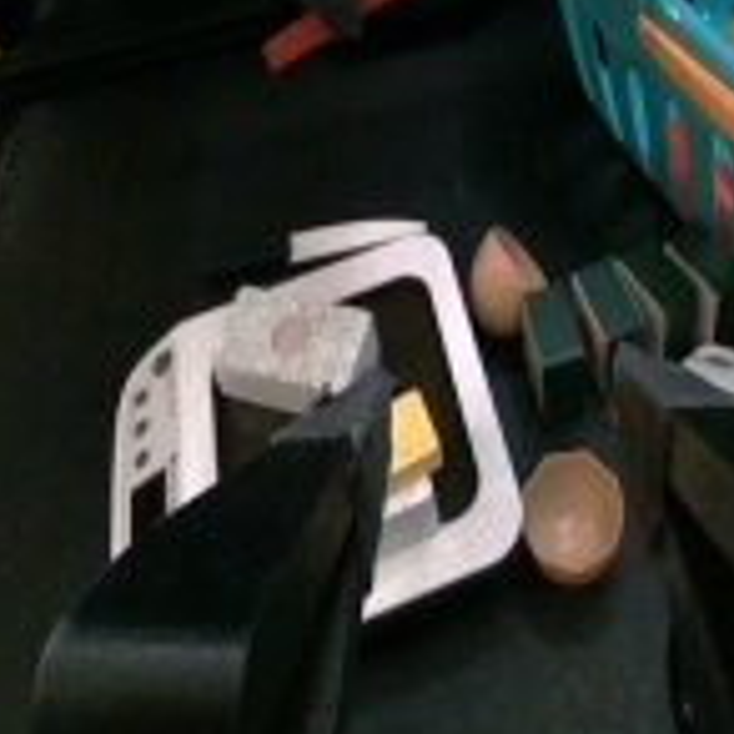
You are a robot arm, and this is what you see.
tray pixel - column 490, row 480
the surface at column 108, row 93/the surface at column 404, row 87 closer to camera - The surface at column 404, row 87.
